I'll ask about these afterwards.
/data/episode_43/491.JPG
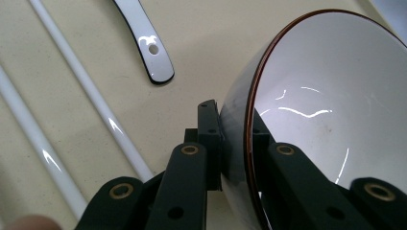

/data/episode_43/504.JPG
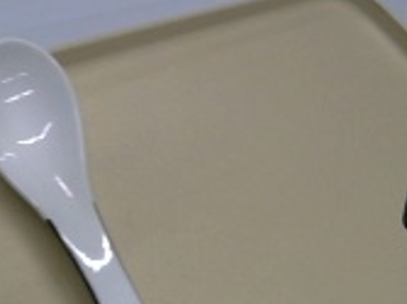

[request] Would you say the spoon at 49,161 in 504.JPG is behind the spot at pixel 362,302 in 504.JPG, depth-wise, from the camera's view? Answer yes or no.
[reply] no
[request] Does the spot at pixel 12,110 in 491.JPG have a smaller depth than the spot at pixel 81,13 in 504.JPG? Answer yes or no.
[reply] yes
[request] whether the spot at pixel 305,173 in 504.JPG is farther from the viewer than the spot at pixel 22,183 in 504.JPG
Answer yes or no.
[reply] yes
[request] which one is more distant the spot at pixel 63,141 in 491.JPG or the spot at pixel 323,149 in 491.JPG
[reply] spot at pixel 323,149 in 491.JPG
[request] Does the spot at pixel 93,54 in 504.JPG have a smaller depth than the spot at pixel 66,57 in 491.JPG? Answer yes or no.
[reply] no
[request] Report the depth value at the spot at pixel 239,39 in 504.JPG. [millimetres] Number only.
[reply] 293
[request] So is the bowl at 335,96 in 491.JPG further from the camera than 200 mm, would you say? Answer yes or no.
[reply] no
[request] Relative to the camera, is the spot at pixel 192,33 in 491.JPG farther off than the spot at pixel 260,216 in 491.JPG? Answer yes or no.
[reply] yes
